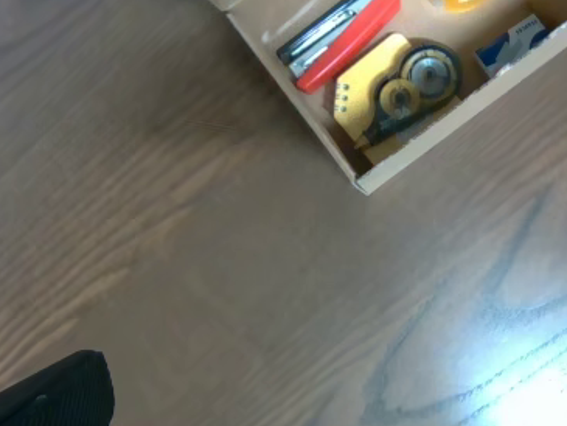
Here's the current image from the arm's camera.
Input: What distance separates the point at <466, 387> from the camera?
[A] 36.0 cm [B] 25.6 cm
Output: [A]
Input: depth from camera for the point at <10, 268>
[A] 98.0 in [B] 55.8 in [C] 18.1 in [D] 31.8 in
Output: [C]
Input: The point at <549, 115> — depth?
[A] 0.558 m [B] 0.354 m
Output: [B]
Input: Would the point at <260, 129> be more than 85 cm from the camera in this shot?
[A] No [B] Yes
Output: [A]
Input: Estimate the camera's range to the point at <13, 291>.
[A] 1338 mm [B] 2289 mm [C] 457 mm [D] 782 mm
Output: [C]
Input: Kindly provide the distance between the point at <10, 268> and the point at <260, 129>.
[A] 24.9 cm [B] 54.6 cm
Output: [A]
